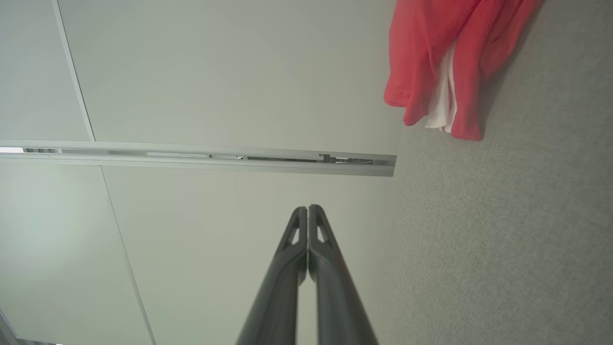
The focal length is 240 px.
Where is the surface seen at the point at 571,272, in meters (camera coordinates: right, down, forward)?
(0.144, 0.045, 0.122)

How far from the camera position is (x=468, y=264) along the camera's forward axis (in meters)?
0.197

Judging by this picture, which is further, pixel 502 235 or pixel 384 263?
pixel 384 263

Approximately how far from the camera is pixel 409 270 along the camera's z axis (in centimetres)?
30.2

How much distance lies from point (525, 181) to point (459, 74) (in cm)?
10.9

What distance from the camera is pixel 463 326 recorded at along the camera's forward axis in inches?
7.71

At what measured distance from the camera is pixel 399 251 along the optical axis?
13.30 inches

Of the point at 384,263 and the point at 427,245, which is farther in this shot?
the point at 384,263

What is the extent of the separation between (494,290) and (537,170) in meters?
0.089

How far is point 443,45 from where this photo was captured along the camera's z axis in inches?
8.20

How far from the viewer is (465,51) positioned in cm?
19.0

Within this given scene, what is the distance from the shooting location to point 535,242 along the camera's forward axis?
143 mm

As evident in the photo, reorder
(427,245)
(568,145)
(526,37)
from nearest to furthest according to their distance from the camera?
(568,145) → (526,37) → (427,245)

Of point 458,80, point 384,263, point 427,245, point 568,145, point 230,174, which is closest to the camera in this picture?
point 568,145

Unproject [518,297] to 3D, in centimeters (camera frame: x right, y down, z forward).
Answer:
(13.9, 7.1, 15.1)

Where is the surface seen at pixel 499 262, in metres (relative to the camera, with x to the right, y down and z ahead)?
(0.138, 0.052, 0.167)

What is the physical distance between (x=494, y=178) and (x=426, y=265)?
0.123 metres

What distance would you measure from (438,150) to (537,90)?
0.111 m

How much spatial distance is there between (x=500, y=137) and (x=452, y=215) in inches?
3.10

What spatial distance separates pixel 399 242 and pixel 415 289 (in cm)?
7.3

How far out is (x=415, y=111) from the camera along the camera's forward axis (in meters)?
0.239

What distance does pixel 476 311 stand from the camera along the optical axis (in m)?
0.184

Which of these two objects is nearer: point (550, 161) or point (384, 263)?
point (550, 161)
